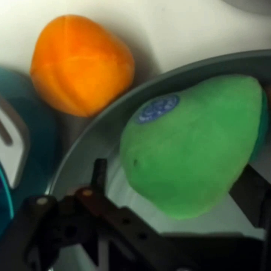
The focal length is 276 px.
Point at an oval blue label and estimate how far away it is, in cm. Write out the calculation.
Position in the image: (157, 108)
Endpoints: (137, 120), (177, 96)
Size in pixels = √((177 − 137)² + (120 − 96)²) = 47 px
Actual size ≈ 2.2 cm
Depth = focal length × actual size / size in pixels = 276 × 2.2 / 47 = 12.9 cm
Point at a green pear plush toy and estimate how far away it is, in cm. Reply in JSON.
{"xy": [196, 150], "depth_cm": 11.7}
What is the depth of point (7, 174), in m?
0.119
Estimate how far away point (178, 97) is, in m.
0.131
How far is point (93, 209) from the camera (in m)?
0.107
